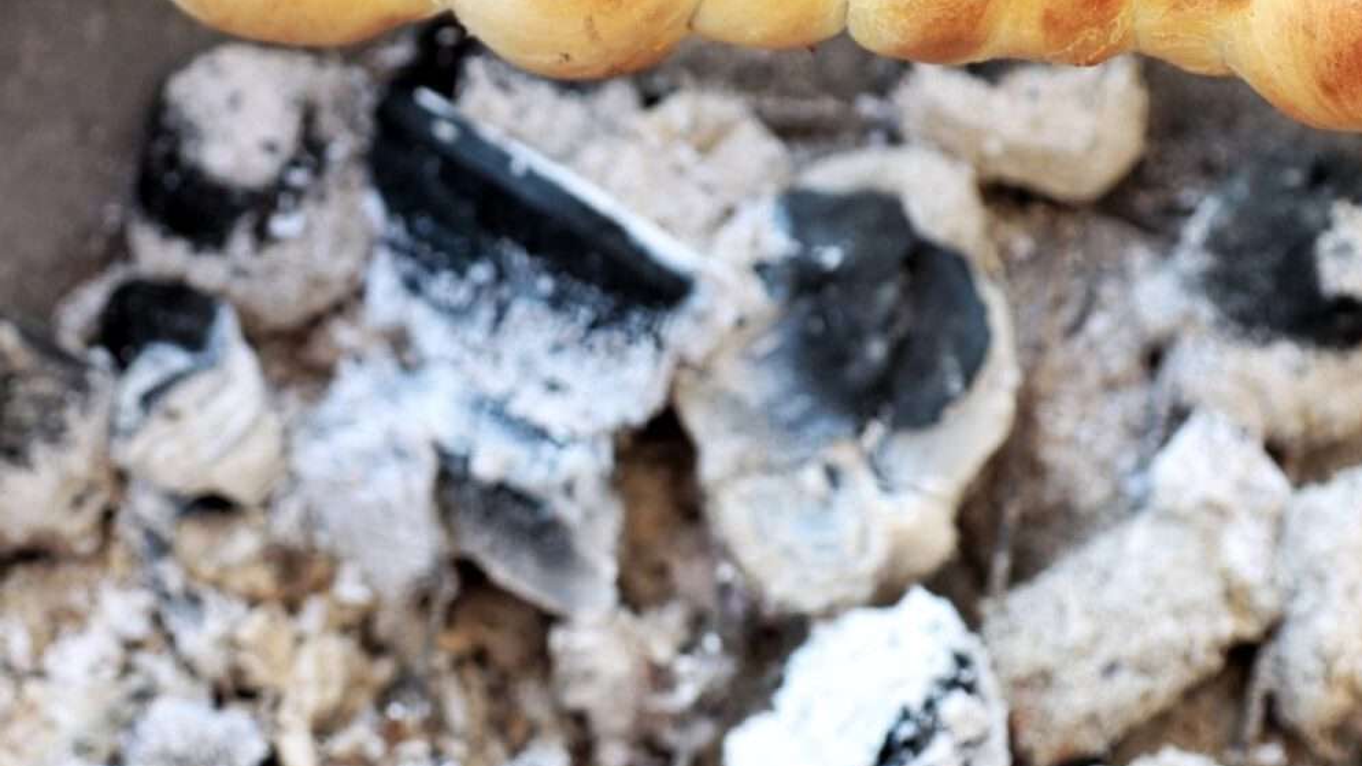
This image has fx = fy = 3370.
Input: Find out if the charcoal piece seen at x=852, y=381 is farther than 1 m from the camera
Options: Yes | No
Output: No
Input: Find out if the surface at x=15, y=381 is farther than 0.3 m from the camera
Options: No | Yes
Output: Yes
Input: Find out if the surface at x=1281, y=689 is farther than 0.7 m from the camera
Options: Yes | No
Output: No
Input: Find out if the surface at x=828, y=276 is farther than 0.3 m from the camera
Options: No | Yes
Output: Yes
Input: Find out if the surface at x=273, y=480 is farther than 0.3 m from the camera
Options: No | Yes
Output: Yes
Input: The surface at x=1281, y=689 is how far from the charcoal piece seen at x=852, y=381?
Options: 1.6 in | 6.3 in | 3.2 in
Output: 3.2 in
